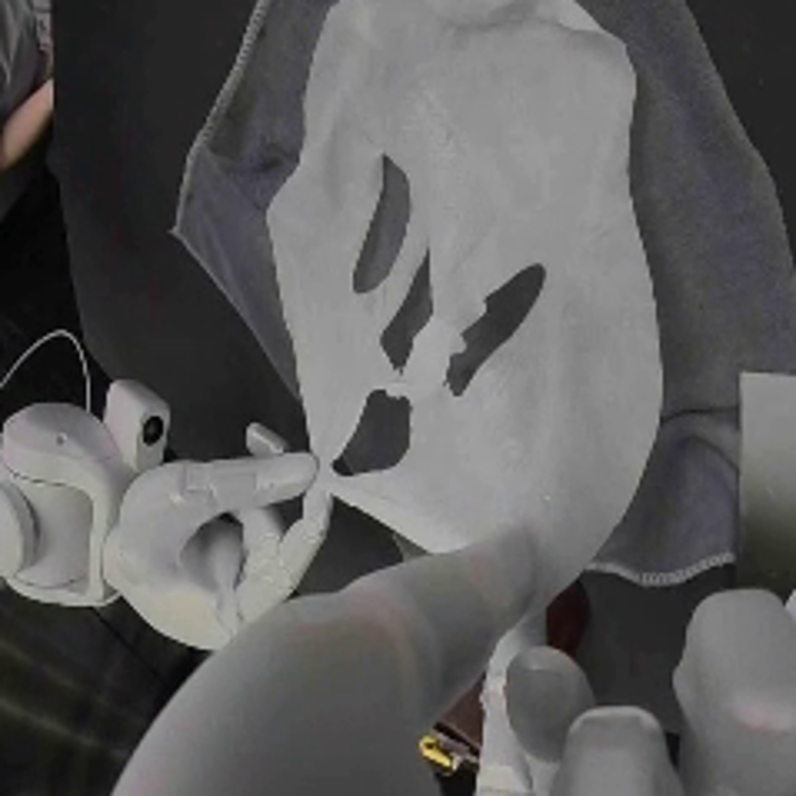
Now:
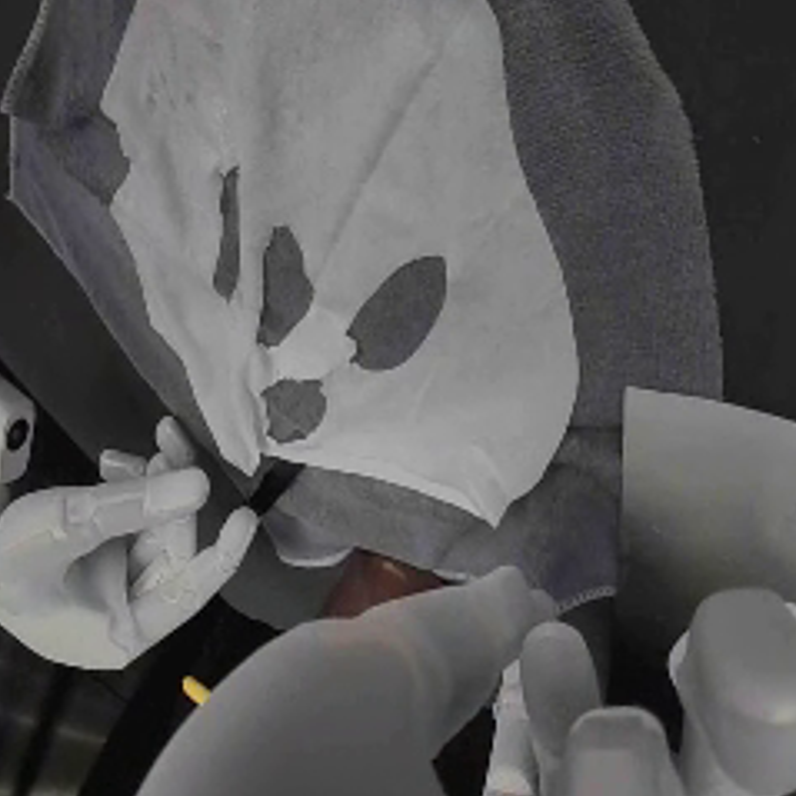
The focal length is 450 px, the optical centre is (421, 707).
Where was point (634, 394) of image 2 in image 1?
[748, 379]
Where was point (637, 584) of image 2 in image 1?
[754, 545]
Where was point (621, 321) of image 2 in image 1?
[736, 323]
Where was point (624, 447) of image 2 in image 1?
[742, 424]
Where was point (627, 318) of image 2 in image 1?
[740, 320]
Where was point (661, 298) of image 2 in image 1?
[764, 303]
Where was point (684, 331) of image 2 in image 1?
[782, 326]
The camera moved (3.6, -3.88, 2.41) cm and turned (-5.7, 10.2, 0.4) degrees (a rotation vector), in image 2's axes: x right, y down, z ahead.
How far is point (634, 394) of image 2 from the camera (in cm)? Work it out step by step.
Same point in image 1: (748, 379)
Lens distortion: too large to triangulate
Depth ~ 10.3 cm
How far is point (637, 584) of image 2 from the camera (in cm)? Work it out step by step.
Same point in image 1: (754, 545)
Lens distortion: too large to triangulate
Depth ~ 16.1 cm
